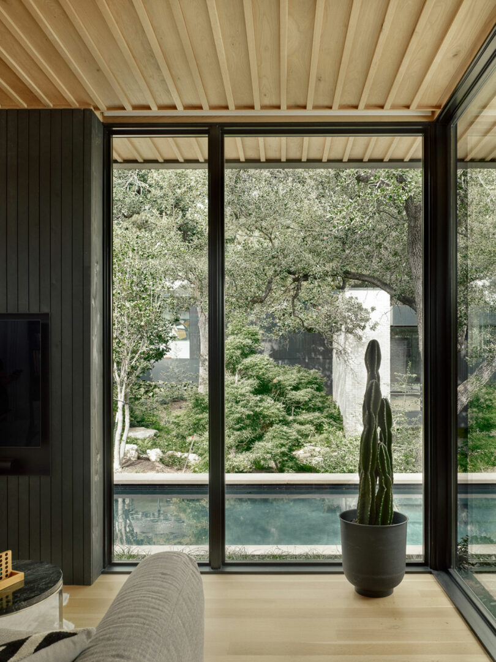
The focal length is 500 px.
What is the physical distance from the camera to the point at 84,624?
2432 millimetres

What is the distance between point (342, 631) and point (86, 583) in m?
1.46

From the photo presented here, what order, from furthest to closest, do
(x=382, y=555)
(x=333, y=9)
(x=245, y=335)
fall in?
(x=245, y=335)
(x=382, y=555)
(x=333, y=9)

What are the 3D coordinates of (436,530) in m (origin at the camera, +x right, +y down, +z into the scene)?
(1.13, 1.20, 3.01)

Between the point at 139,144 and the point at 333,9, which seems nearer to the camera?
the point at 333,9

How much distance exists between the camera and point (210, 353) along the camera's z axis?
3145 millimetres

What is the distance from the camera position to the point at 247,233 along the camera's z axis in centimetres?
316

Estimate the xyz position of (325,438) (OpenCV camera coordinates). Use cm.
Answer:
(48, 66, 308)

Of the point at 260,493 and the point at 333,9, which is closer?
the point at 333,9

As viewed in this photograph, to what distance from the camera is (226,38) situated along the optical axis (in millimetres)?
2330

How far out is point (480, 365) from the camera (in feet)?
7.94

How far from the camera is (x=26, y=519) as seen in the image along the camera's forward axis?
292cm

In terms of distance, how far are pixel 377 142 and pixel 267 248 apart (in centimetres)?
97

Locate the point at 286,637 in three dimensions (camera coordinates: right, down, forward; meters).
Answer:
(0.18, 1.42, 2.32)

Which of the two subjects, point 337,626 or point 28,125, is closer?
point 337,626

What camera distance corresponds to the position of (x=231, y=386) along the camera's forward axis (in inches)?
124

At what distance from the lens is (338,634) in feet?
7.68

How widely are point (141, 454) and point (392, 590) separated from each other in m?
1.64

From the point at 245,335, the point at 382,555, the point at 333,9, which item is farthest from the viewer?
the point at 245,335

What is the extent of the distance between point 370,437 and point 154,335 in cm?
144

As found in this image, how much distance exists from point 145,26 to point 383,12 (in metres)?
1.02

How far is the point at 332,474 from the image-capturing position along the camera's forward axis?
3.09 m

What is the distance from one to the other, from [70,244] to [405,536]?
2.51 m
